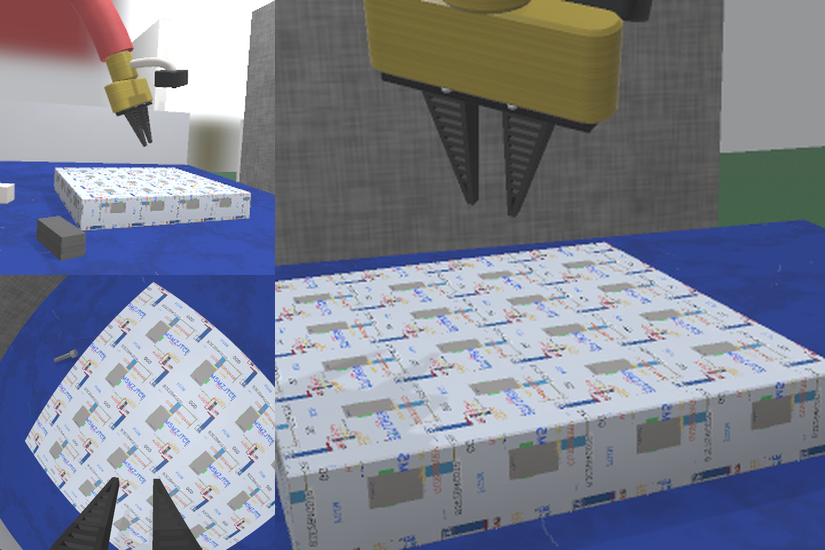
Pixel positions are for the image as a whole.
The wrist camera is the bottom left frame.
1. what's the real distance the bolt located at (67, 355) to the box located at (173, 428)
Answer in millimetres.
163 mm
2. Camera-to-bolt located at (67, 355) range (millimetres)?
215 mm
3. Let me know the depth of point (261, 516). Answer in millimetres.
126 mm
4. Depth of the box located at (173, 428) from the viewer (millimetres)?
148 mm
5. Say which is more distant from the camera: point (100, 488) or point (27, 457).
point (27, 457)
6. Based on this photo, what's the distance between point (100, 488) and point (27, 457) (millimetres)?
167 mm
